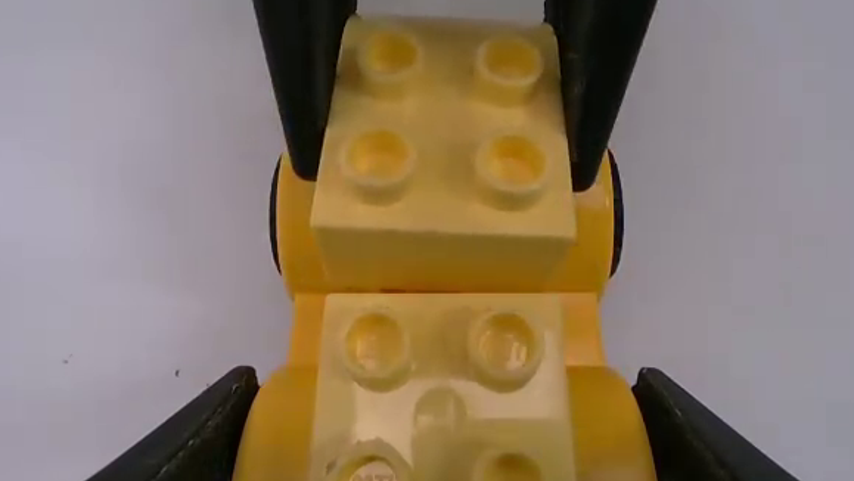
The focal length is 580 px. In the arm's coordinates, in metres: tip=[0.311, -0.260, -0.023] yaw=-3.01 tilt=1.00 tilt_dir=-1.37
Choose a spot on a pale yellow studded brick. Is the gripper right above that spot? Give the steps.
Pale yellow studded brick: at (440, 372)
Spot straight below the gripper: (440, 402)
Gap right in the image ~ 0.002 m
Gap up in the image ~ -0.001 m
Image right, in the arm's axes = (cos(yaw), sin(yaw)) = (cos(-3.01), sin(-3.01)) = (-0.991, -0.131)
Image up, in the arm's axes = (-sin(yaw), cos(yaw)) = (0.131, -0.991)
Move = gap right * image right + gap up * image up = 0.002 * (-0.991, -0.131) + (-0.001) * (0.131, -0.991) = (-0.002, 0.001) m
Target = tip + move = (0.311, -0.260) + (-0.002, 0.001) = (0.309, -0.259) m
Length of the move = sqrt((-0.002)**2 + 0.001**2) = 0.002 m
Lined up (within 0.02 m)? 0.002 < 0.02, so yes
